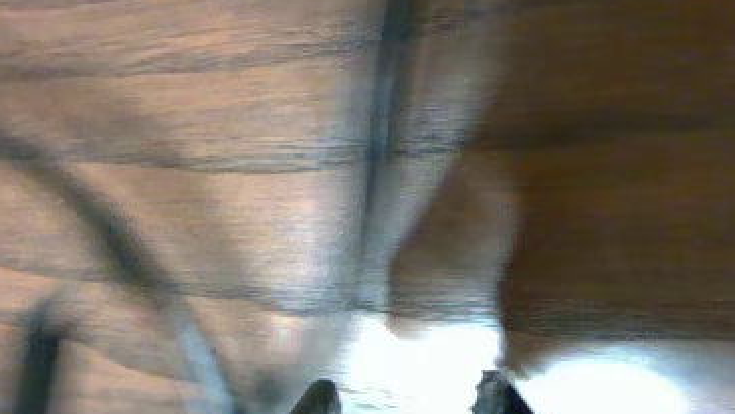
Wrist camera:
Need depth of the surface at (11, 233) from the camera.
A. 26.9 cm
B. 53.8 cm
C. 107.7 cm
D. 13.5 cm
D.

closest to cam between the surface at (729, 332) and the surface at (93, 140)?
A. the surface at (729, 332)
B. the surface at (93, 140)
A.

depth of the surface at (697, 182)
A. 14.0 cm
B. 8.2 cm
B.

